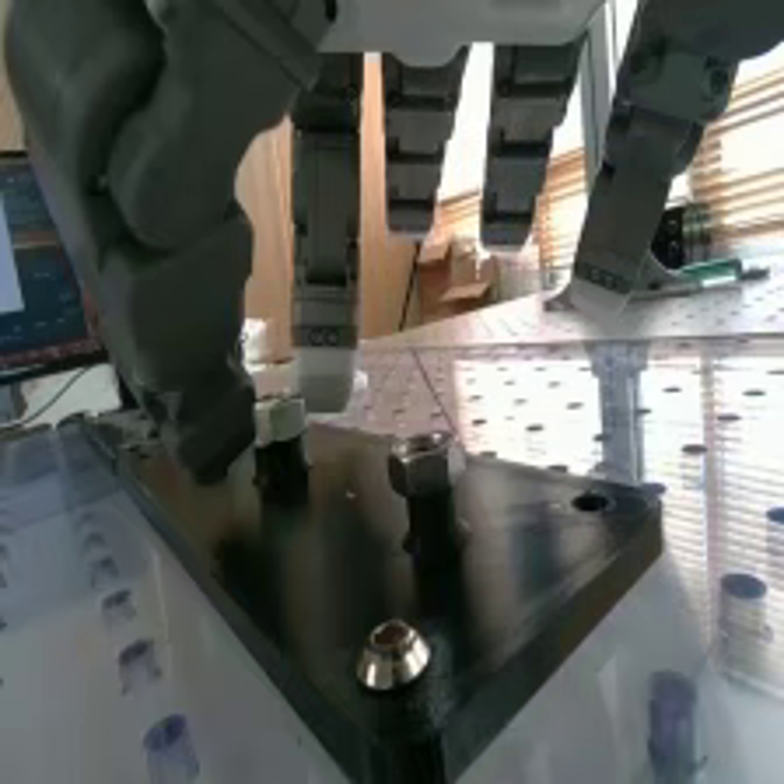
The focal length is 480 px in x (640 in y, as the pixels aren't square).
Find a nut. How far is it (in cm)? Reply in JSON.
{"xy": [428, 463], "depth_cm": 8.5}
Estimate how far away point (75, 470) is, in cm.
24.5
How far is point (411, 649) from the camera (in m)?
0.063
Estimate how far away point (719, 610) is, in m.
0.072
